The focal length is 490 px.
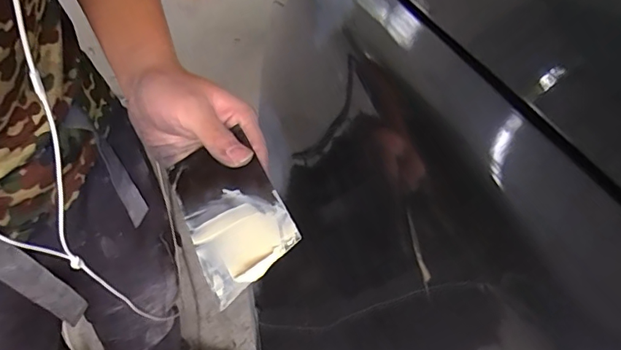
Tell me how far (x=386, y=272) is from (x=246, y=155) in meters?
0.239

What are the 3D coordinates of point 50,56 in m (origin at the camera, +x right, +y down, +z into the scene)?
(-0.227, -0.103, 0.427)

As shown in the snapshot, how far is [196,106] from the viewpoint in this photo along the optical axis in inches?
13.33

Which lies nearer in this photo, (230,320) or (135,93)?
(135,93)

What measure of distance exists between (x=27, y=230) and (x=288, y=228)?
0.325m

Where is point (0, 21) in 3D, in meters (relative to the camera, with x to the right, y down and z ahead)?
(-0.190, -0.094, 0.299)

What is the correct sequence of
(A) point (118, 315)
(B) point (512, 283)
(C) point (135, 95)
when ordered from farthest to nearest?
(A) point (118, 315)
(C) point (135, 95)
(B) point (512, 283)

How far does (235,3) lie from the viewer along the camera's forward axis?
225.4cm

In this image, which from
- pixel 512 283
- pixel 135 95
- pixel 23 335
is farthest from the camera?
pixel 23 335

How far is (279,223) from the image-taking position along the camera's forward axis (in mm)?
304

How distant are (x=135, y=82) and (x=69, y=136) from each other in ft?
0.605

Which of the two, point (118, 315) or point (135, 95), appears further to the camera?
point (118, 315)

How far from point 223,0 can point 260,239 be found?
216.4 cm

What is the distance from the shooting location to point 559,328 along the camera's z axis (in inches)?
7.22

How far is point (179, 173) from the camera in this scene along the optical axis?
14.71 inches

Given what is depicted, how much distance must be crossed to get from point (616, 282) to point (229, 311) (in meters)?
1.165

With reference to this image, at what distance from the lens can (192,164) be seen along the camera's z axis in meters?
0.366

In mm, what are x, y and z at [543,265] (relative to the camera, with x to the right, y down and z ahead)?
(93, 36, 194)

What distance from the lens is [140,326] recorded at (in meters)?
0.893

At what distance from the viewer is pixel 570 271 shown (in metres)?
0.185

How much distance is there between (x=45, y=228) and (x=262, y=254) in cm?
31.0

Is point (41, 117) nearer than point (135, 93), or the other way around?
point (135, 93)

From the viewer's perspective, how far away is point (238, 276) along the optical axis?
309mm
